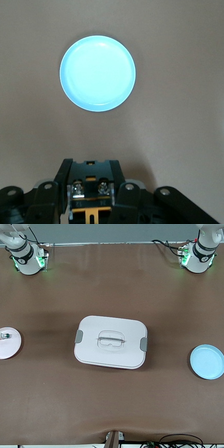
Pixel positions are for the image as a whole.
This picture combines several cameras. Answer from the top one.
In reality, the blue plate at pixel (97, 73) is 0.186 meters wide.
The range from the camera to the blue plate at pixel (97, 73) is 0.504 meters.
